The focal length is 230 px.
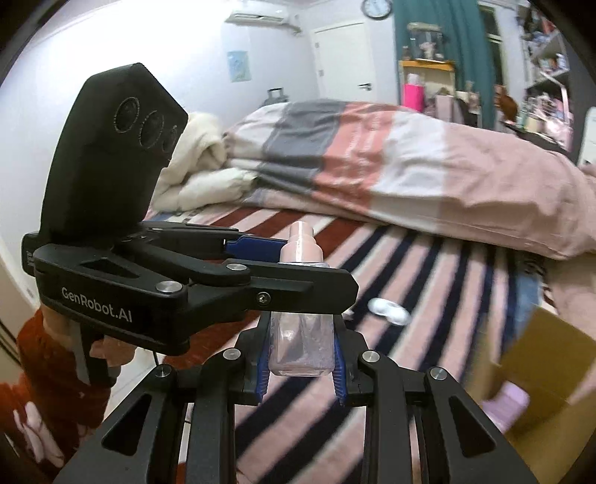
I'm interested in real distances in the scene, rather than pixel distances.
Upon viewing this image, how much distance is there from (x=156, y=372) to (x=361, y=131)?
2.203 ft

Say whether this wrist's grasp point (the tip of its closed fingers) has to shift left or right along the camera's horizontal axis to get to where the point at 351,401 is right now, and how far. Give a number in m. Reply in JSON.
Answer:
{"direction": "right", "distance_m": 0.017}

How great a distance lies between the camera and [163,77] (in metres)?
1.415

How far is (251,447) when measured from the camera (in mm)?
197

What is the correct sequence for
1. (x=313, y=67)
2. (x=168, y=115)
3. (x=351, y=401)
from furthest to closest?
(x=313, y=67), (x=168, y=115), (x=351, y=401)

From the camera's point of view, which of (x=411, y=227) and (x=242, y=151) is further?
(x=242, y=151)

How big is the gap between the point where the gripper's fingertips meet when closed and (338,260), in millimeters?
337

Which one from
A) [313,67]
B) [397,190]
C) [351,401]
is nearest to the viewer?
[351,401]

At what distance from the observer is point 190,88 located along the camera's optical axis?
5.490 ft

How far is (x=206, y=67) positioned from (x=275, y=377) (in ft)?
8.758

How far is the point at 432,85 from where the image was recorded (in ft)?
5.662

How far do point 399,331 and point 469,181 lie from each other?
34.6cm

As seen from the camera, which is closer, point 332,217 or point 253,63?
point 332,217

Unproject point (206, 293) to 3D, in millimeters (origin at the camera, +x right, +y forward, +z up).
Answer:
(-27, 64, -12)

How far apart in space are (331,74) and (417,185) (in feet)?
10.591

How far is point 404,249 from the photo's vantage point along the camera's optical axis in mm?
458

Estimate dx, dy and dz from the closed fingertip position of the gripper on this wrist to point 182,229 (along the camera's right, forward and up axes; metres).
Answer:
(-0.072, 0.001, 0.052)

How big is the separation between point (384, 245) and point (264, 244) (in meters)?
0.395

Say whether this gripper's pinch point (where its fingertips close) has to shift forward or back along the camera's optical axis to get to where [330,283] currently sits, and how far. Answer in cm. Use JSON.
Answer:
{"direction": "back", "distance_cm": 4.4}

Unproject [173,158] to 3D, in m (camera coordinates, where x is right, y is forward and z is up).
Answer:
(-0.412, 0.644, 0.321)

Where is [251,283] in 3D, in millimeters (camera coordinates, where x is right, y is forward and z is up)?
(-15, 76, -10)

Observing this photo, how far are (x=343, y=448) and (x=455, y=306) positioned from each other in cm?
28.6

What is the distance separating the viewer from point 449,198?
389mm

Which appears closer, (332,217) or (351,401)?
(351,401)

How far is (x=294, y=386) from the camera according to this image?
0.264 m

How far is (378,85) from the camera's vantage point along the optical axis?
7.351 feet

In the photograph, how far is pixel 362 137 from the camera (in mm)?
552
